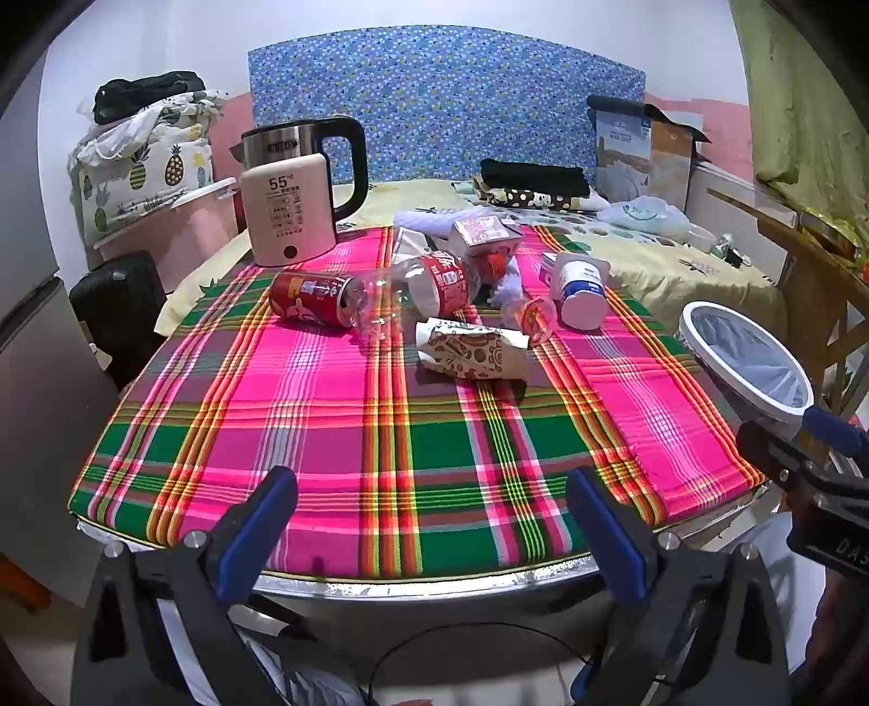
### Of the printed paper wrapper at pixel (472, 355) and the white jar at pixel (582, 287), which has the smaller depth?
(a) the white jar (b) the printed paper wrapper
(b) the printed paper wrapper

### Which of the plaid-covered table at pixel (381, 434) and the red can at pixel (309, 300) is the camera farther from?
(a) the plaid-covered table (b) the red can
(b) the red can

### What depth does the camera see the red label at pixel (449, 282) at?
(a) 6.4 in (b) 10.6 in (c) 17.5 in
(b) 10.6 in

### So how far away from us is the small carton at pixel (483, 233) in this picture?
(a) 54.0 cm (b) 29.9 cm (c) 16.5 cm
(b) 29.9 cm

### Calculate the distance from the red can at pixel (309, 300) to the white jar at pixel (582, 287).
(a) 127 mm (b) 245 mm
(b) 245 mm

